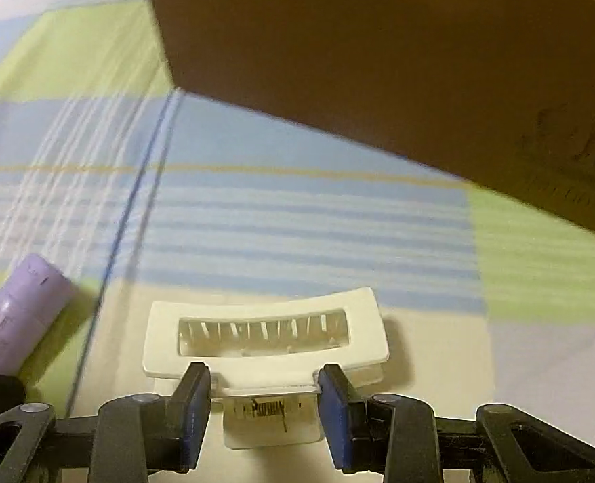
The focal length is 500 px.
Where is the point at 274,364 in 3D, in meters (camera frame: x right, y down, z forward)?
(-0.007, 0.037, 0.148)

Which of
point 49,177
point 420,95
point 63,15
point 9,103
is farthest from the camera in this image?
point 63,15

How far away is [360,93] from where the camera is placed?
0.24 metres

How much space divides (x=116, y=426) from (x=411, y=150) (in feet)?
0.70

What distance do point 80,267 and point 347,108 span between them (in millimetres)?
157

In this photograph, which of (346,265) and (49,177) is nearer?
(346,265)

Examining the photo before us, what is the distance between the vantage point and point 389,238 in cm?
23.3

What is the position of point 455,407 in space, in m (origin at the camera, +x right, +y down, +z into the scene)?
(0.062, 0.063, 0.182)

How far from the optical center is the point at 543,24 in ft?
0.55

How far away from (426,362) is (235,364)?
0.09m

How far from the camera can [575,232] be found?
230mm

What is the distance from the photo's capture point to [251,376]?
5.70 inches

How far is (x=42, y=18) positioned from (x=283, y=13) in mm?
310

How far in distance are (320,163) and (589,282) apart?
0.15m

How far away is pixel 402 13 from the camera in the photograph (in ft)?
0.65

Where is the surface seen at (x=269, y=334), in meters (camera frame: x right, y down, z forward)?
(-0.009, 0.029, 0.158)

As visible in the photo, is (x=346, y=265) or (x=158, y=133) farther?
(x=158, y=133)

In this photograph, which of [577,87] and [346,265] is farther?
[346,265]

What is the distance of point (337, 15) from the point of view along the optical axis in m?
0.21

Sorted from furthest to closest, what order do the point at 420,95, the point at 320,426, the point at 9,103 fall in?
the point at 9,103 → the point at 420,95 → the point at 320,426

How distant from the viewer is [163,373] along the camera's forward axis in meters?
0.15

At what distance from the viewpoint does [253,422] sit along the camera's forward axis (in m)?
0.16

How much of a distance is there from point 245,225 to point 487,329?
0.397 ft
